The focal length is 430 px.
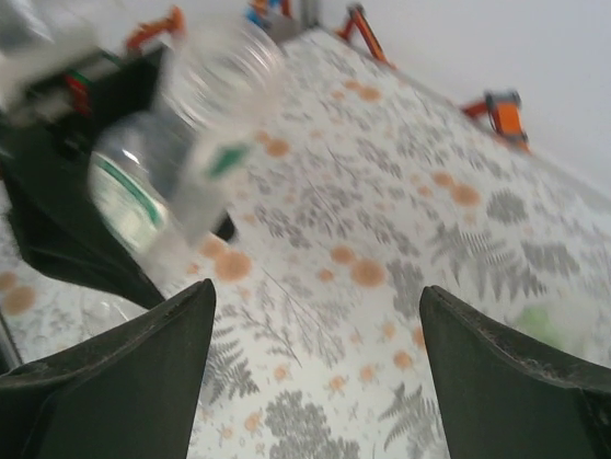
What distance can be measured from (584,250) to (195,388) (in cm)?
57.9

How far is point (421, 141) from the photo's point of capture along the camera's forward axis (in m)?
0.679

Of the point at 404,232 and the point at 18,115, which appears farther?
the point at 404,232

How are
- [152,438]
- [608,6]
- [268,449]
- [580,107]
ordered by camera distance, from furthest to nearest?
[580,107] → [608,6] → [268,449] → [152,438]

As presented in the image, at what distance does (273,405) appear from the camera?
454 mm

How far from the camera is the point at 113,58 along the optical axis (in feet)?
0.754

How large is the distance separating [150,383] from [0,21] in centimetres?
15.5

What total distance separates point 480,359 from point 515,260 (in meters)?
0.510

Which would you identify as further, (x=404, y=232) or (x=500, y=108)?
(x=500, y=108)

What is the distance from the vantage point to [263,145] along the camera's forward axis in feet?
2.268

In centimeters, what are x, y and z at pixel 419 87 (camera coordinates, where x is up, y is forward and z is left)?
(25.8, 77.6, -20.8)

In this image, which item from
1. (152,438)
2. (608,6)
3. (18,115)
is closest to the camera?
(152,438)

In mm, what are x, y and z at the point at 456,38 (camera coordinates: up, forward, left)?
(308, 688, -244)

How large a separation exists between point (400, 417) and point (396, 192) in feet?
1.019

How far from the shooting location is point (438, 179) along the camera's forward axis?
0.632 metres

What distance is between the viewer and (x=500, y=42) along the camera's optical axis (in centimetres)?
62.8

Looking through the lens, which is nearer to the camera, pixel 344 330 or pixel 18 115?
pixel 18 115

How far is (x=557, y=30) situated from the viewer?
1.824ft

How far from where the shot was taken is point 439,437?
427 mm

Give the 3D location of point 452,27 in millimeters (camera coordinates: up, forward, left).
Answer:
(323, 683, -236)

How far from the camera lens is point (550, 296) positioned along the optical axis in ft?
1.681

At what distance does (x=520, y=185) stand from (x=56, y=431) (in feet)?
2.177

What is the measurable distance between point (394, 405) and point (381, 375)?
3.5cm
